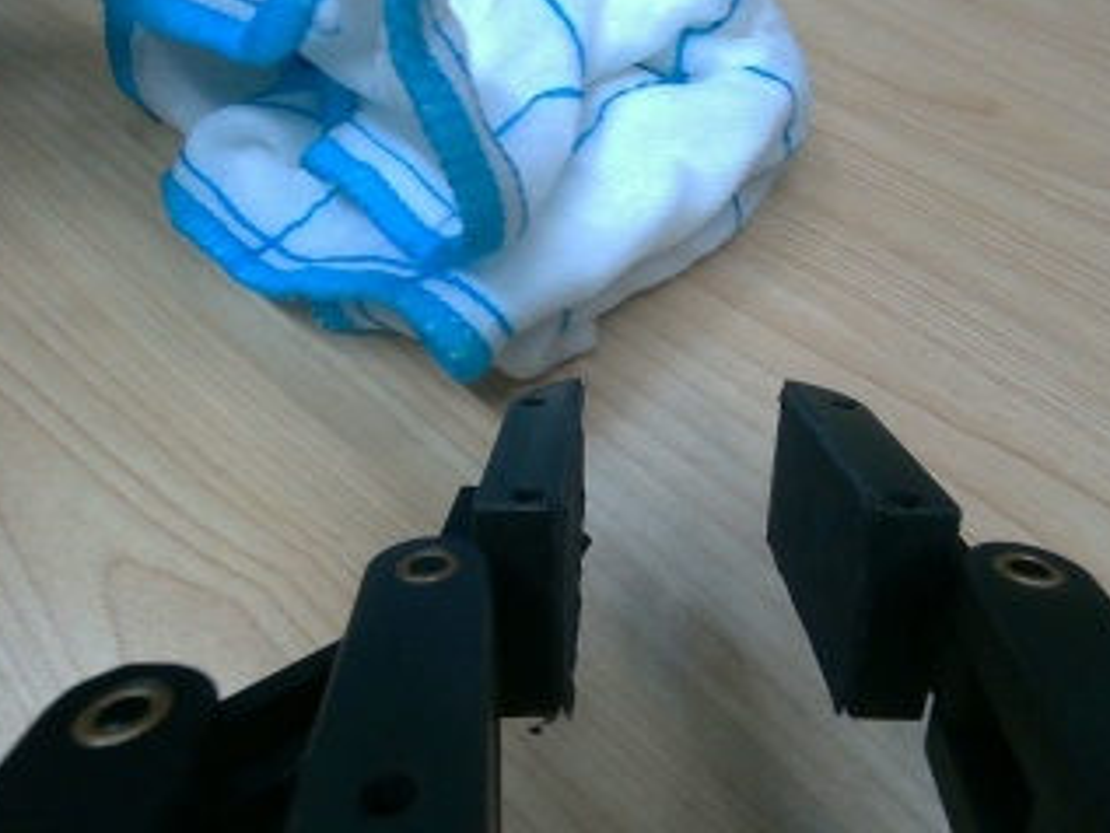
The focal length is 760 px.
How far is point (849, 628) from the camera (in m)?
0.08
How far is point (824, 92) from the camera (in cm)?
20.4
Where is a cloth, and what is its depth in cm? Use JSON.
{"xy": [474, 159], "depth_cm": 10.1}
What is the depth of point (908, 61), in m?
0.21
